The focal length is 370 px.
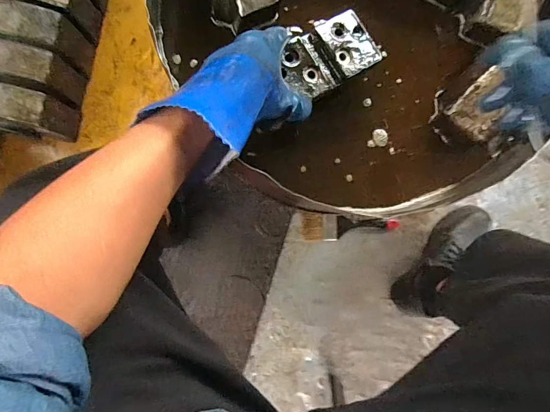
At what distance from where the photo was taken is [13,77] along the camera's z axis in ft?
2.083

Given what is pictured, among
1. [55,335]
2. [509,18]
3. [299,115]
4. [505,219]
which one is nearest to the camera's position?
[55,335]

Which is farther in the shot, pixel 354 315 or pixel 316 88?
pixel 354 315

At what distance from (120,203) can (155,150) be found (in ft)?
0.157

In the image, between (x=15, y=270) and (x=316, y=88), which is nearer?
(x=15, y=270)

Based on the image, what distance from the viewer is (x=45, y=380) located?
0.200 meters

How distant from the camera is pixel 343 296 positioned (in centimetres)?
83.7

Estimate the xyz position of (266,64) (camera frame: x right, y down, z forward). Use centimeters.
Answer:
(-0.8, -13.6, 35.0)

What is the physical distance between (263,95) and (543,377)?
400mm

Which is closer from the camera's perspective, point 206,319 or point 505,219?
point 206,319

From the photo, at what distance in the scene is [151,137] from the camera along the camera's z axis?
27.6 centimetres

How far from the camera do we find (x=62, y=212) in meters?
0.236

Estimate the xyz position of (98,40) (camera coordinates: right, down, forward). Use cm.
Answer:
(-41.4, -38.7, 82.2)

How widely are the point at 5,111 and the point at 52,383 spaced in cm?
61.1

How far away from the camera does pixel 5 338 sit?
18.5 cm

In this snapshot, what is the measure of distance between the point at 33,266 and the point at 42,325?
0.038 metres

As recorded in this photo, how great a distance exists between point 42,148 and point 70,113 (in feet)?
0.490

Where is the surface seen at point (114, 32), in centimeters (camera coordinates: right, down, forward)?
(-37.7, -40.8, 82.7)

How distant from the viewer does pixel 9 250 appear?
21.9 cm

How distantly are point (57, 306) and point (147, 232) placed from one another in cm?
8.3

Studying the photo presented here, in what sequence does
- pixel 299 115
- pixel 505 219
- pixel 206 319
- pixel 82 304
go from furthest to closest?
pixel 505 219 → pixel 206 319 → pixel 299 115 → pixel 82 304

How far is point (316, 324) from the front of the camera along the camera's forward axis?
83.3cm

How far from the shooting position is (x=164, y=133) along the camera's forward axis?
0.279 meters
